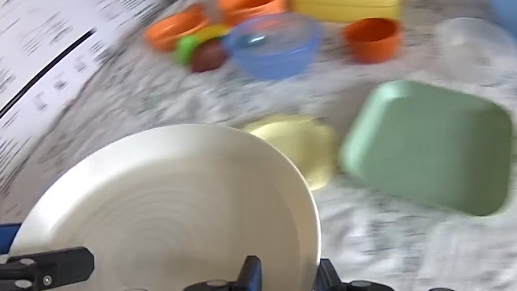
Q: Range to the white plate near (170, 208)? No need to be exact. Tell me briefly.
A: About 190 mm from the camera.
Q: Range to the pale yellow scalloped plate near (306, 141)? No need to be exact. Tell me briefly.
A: About 325 mm from the camera.
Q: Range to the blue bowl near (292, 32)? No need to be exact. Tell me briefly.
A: About 423 mm from the camera.
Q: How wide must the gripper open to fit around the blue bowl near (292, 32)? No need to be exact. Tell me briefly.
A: 95 mm or so.
